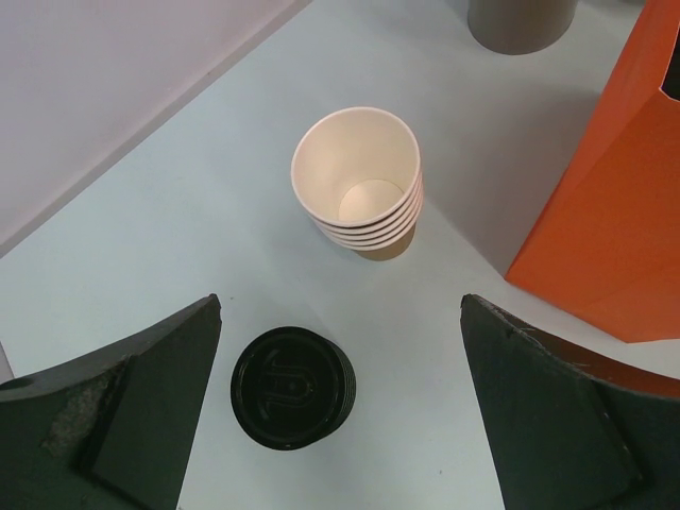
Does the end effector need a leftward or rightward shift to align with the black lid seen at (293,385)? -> left
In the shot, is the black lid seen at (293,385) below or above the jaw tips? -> below
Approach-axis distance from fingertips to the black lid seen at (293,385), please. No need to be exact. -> 5 centimeters
